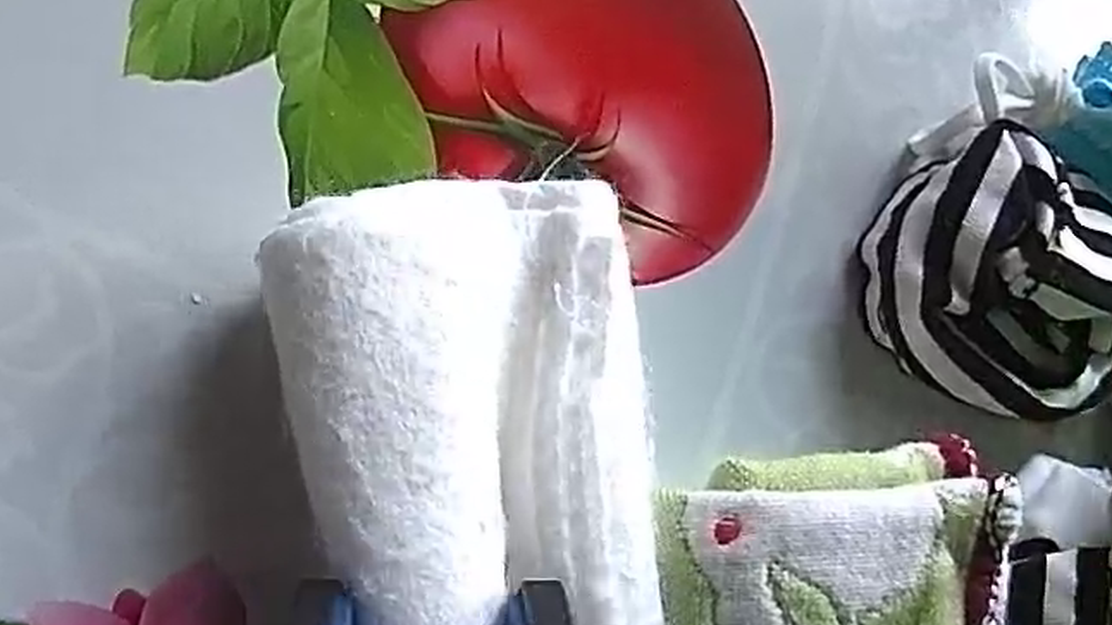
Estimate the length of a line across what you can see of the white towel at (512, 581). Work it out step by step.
Real span ≈ 3.5 cm
Edges: (358, 609), (653, 557)
Span in pixels = √((653 - 358)² + (609 - 557)²) = 300 px
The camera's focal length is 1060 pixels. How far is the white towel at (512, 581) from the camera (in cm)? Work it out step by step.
Distance = focal length × real span / span in pixels = 1060 × 3.5 / 300 = 12.4 cm
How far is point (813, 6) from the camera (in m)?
0.18
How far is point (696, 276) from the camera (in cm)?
16.2
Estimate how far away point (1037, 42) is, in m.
0.20
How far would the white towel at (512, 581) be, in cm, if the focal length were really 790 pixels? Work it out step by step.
Distance = focal length × real span / span in pixels = 790 × 3.5 / 300 = 9.2 cm
